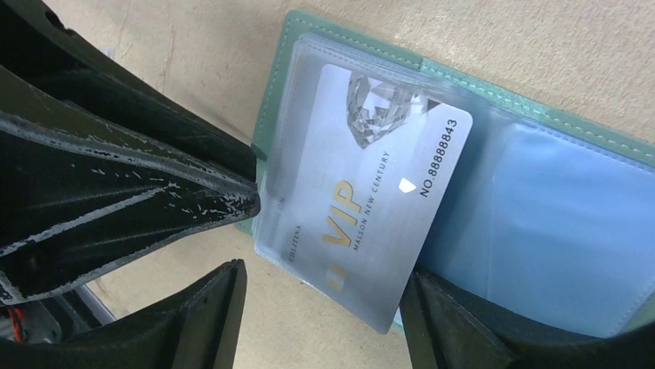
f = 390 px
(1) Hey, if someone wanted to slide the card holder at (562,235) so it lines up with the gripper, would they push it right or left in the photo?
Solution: left
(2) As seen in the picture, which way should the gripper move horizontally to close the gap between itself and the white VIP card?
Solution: right
